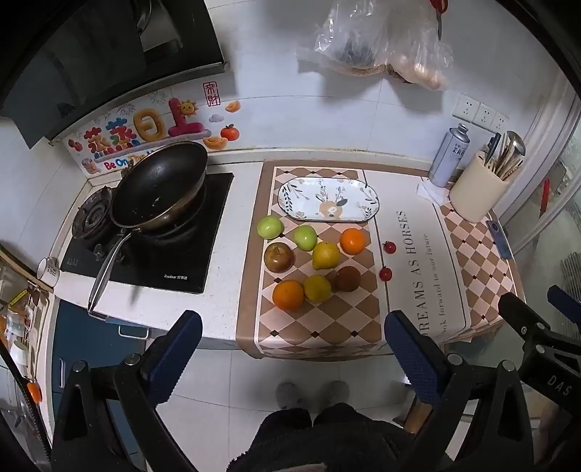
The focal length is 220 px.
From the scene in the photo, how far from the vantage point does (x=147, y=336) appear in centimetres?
51.3

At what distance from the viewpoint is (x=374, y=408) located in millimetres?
923

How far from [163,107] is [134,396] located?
0.755 meters

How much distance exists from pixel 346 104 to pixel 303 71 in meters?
0.156

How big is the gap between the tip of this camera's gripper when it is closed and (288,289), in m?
0.312

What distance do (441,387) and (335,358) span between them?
571mm

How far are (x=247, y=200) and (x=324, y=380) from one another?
982 mm

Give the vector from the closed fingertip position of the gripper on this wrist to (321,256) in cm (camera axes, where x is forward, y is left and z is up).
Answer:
(34.5, -6.3, 1.3)

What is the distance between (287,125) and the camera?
610mm

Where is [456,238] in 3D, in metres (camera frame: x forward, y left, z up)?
(0.544, -0.500, 0.025)

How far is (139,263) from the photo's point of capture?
523 millimetres

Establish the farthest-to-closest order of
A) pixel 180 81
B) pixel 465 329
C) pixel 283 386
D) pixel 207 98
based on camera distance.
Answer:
pixel 283 386 → pixel 207 98 → pixel 465 329 → pixel 180 81

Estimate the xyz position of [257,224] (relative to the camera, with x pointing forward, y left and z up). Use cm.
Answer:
(58.0, 9.1, 5.7)

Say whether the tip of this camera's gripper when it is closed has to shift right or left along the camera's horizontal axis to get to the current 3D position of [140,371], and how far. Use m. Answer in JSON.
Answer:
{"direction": "left", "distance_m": 0.056}

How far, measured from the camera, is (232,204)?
62.1 cm

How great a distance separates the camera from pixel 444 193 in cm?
63.0

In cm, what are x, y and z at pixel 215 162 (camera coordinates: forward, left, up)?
(71.6, 26.8, 29.6)

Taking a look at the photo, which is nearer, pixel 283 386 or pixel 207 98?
pixel 207 98

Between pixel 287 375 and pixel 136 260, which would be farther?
pixel 287 375

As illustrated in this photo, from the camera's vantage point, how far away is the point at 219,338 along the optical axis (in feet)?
1.431

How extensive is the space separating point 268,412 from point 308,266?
945mm

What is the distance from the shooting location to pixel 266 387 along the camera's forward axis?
1011 mm

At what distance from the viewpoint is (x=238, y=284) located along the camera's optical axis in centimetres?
49.8

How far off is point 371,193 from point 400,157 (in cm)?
22.8

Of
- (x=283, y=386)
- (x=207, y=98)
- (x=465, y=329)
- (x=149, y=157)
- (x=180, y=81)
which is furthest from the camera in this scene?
(x=283, y=386)

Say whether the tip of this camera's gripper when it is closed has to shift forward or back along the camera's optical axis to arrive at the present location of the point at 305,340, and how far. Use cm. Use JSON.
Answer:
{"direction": "forward", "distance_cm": 30.0}

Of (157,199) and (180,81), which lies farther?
(157,199)
